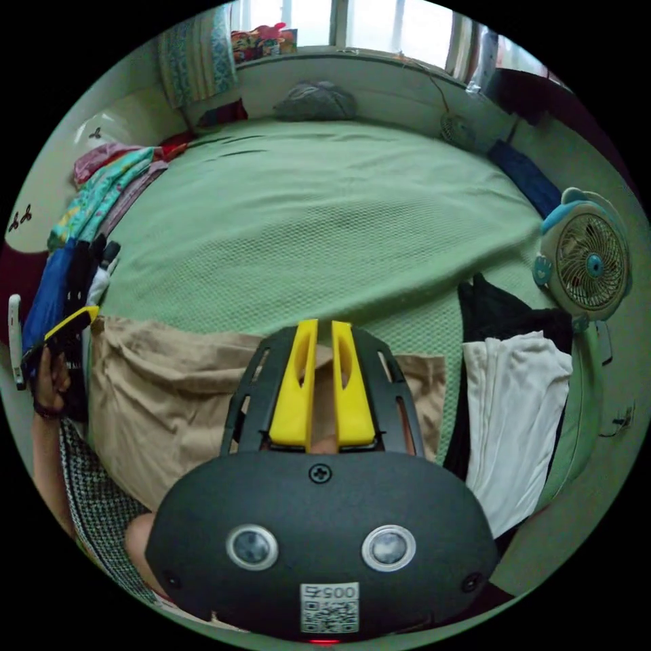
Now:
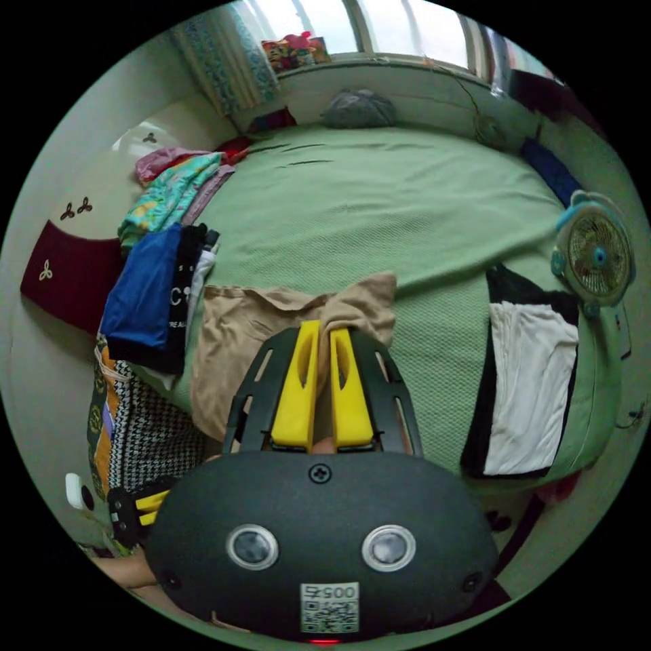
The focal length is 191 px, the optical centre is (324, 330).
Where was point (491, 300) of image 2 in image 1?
[468, 333]
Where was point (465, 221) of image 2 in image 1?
[430, 218]
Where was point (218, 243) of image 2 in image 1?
[117, 258]
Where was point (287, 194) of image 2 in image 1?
[203, 189]
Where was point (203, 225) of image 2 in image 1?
[102, 238]
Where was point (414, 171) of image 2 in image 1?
[366, 161]
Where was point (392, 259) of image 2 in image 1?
[318, 272]
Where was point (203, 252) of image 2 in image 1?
[98, 271]
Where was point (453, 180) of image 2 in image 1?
[414, 172]
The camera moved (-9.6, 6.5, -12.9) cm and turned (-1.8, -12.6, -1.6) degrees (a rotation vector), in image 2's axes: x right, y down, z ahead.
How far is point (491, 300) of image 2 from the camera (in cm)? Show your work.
Match in image 1: (468, 333)
Lens distortion: too large to triangulate
Estimated depth: about 29.2 cm
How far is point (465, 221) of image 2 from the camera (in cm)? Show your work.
Match in image 1: (430, 218)
Lens distortion: too large to triangulate
Estimated depth: about 36.8 cm
